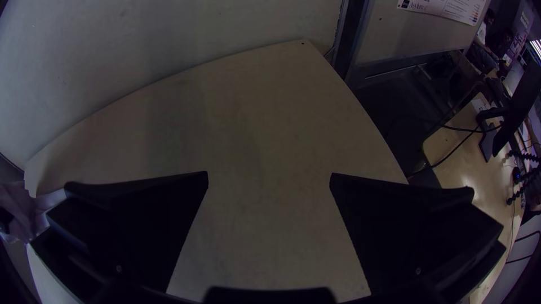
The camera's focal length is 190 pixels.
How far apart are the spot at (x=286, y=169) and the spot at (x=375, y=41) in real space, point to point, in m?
0.535

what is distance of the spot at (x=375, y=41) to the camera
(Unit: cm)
52.5

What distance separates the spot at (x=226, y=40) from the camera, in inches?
15.5

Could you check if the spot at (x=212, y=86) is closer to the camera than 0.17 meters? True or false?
false

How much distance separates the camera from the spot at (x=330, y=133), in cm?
30.7

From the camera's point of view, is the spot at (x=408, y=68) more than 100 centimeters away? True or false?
true

